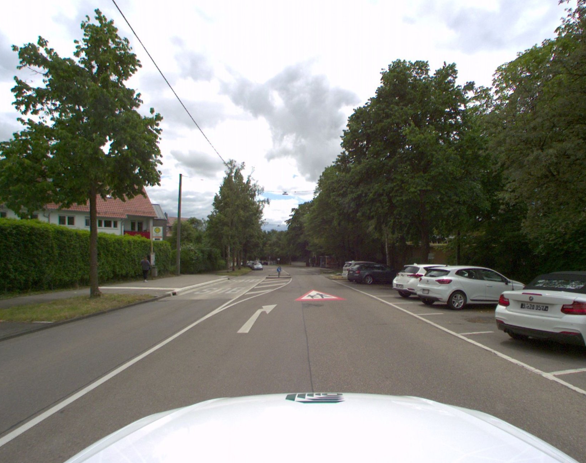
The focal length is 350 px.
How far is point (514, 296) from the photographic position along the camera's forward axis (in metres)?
6.12

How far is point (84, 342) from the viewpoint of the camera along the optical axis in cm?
686

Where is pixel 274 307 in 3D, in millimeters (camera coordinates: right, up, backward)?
(-584, -2551, -11668)

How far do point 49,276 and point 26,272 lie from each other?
1.25 m

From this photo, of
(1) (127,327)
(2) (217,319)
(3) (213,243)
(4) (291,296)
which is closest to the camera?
(1) (127,327)

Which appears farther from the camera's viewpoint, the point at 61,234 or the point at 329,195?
the point at 329,195

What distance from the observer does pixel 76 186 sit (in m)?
12.2

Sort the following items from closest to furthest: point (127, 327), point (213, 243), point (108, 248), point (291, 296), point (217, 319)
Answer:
point (127, 327) → point (217, 319) → point (291, 296) → point (108, 248) → point (213, 243)

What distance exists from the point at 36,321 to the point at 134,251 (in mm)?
15517

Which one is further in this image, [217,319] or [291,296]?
[291,296]

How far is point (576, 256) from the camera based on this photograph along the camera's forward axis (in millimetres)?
17106

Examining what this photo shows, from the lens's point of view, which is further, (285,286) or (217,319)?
(285,286)

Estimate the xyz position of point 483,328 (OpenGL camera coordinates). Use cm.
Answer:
(447, -223, -775)

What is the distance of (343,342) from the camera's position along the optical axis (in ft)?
21.1

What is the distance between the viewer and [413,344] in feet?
20.1

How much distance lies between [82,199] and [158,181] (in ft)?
11.1

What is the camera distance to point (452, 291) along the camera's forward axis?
10913 mm

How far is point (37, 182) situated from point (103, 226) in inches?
1147

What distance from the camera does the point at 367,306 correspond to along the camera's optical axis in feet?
37.8

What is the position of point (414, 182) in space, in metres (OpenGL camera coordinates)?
(7.01, 2.72, -19.81)

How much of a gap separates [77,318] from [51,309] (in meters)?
1.63

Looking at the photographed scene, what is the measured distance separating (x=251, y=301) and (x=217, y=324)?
4.98 meters

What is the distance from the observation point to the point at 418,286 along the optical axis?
12112mm
